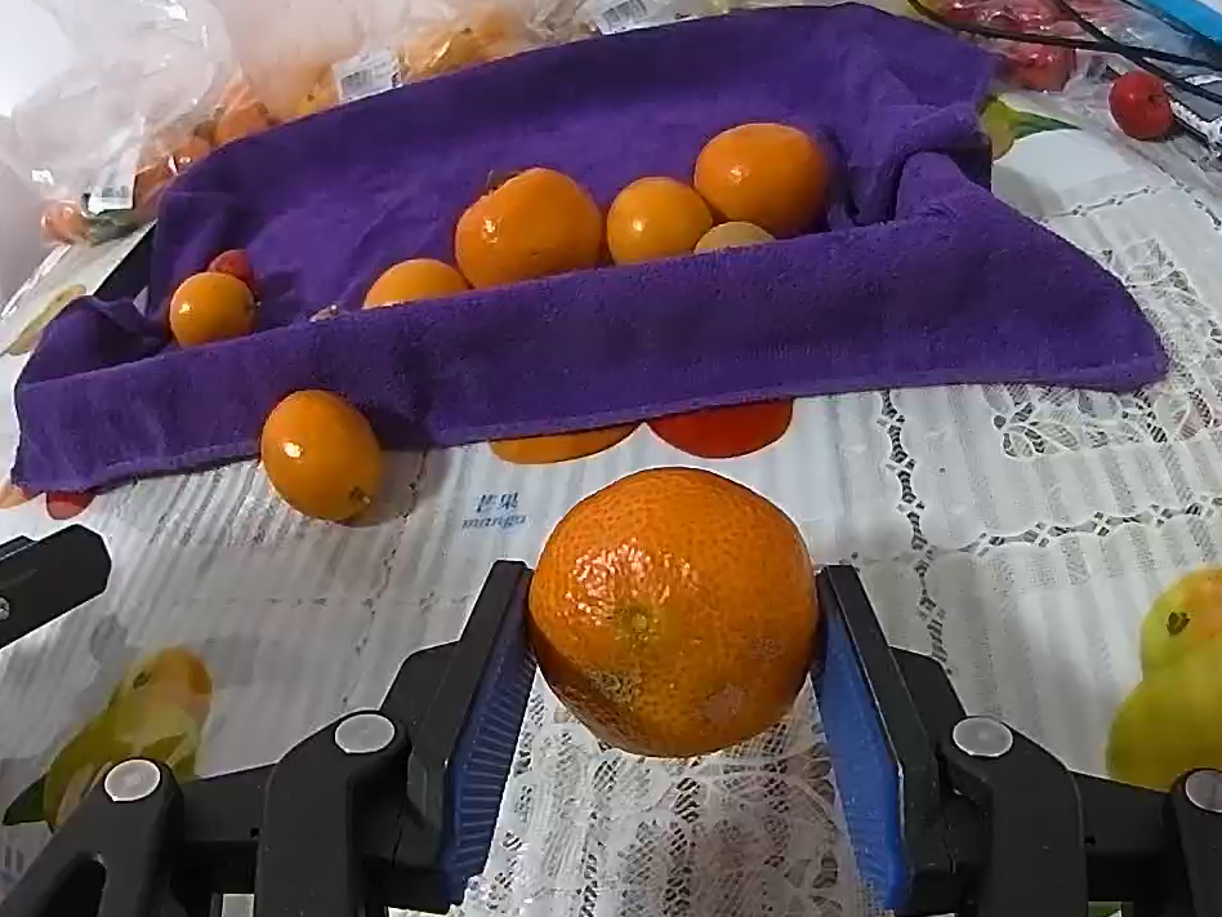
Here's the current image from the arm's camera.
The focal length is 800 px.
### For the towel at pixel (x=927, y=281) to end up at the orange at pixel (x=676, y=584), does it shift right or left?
left

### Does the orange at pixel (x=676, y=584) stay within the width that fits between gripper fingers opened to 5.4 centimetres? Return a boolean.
True

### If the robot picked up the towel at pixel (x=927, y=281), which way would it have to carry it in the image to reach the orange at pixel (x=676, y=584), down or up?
down

